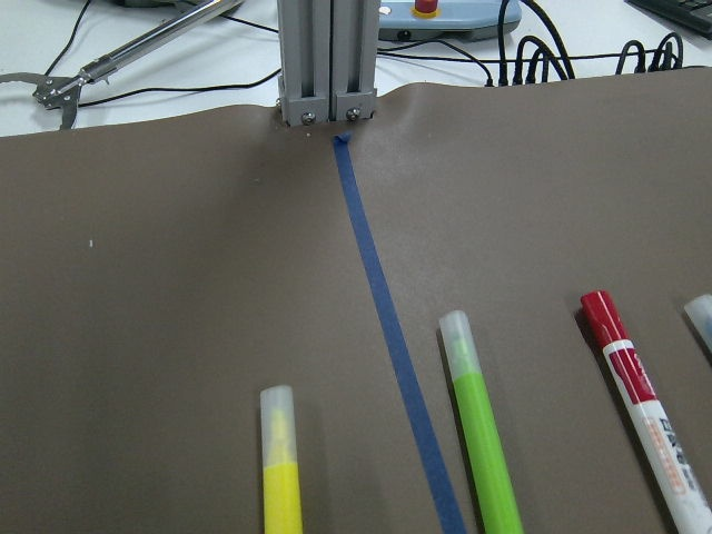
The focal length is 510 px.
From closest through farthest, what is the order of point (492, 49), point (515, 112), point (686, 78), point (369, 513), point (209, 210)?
point (369, 513)
point (209, 210)
point (515, 112)
point (686, 78)
point (492, 49)

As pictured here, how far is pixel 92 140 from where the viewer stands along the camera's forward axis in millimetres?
360

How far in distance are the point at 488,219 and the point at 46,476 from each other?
0.276 m

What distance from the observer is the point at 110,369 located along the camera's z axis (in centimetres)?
25.9

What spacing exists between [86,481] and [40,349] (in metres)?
0.077

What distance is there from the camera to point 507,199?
13.52 inches

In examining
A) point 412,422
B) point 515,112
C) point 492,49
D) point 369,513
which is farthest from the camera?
point 492,49

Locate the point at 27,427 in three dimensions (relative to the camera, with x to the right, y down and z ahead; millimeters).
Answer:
(-154, 76, 239)

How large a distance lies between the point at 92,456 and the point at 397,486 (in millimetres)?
139

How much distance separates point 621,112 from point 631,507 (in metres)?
0.303

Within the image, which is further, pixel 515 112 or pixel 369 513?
pixel 515 112

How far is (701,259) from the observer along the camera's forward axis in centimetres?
32.0

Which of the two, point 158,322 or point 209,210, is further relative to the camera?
point 209,210

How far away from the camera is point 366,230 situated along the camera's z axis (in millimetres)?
321

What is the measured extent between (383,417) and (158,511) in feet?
0.353

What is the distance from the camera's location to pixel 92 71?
533 millimetres

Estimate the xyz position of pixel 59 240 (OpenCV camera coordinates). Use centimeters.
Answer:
(-17.8, -1.5, 30.7)

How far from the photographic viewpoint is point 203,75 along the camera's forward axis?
59.2 centimetres

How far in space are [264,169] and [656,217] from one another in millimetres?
264

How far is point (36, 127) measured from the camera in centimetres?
52.1

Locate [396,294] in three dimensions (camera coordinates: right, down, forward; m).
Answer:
(0.023, 0.017, 0.294)

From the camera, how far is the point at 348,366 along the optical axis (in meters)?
0.266

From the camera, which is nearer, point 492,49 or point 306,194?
point 306,194
